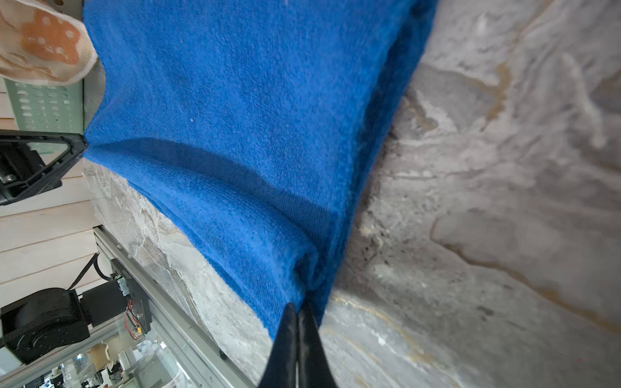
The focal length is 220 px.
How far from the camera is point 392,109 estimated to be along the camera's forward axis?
0.254 feet

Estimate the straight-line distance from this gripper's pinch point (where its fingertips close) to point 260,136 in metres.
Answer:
0.077

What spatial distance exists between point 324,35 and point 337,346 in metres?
0.138

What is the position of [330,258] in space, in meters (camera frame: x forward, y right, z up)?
(0.103, 0.016, -0.030)

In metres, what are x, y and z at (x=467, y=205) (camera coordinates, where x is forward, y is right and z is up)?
(0.070, 0.056, -0.005)

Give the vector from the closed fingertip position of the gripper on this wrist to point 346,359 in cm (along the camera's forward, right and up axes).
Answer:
(2.1, 2.8, -3.4)

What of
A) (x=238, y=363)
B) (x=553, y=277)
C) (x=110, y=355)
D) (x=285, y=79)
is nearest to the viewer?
(x=553, y=277)

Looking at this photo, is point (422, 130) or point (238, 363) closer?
point (422, 130)

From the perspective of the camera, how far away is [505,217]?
6.5cm

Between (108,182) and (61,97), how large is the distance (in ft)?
0.449

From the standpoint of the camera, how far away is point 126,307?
1.318ft

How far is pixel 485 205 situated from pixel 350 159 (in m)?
0.045

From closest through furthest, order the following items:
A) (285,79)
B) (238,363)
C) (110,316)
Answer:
1. (285,79)
2. (238,363)
3. (110,316)

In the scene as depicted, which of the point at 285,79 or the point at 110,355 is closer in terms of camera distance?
the point at 285,79

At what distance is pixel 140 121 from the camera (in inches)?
7.12

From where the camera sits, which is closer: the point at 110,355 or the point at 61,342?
the point at 61,342

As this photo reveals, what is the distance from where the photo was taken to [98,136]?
0.757 feet

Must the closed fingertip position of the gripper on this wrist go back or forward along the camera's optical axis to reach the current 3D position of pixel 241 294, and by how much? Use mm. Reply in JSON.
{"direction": "forward", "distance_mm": 66}

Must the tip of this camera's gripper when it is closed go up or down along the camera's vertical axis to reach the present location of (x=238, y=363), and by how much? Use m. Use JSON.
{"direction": "down", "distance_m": 0.097}

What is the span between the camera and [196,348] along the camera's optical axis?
0.266m

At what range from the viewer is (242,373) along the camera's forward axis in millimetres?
215

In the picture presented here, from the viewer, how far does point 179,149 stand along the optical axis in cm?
15.1

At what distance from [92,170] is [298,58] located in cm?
57.0

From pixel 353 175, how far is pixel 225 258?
102 millimetres

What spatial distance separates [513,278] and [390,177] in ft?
0.152

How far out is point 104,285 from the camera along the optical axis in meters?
0.393

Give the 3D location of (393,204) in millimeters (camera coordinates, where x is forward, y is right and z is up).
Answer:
(85, 38, -5)
